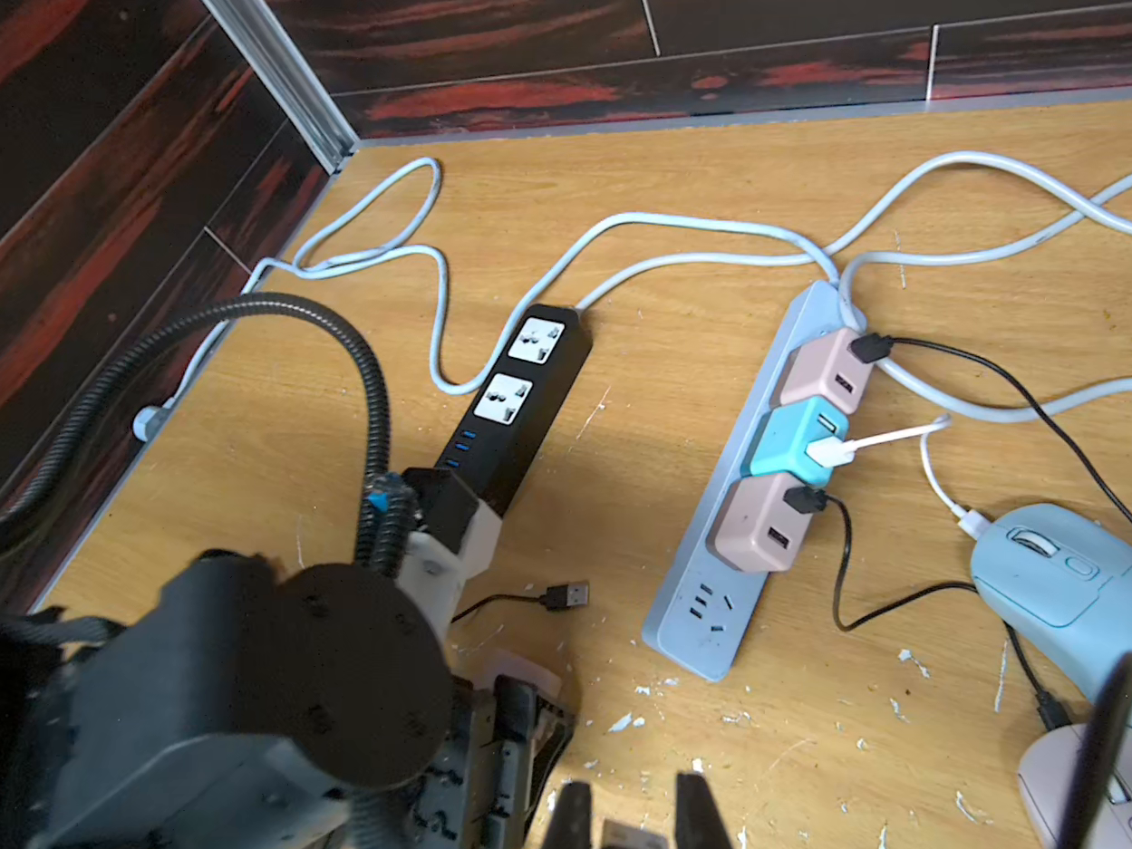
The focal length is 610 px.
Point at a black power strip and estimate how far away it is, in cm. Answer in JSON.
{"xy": [504, 428], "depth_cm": 41.4}
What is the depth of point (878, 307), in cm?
40.0
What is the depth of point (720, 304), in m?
0.44
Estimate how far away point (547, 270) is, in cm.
52.0
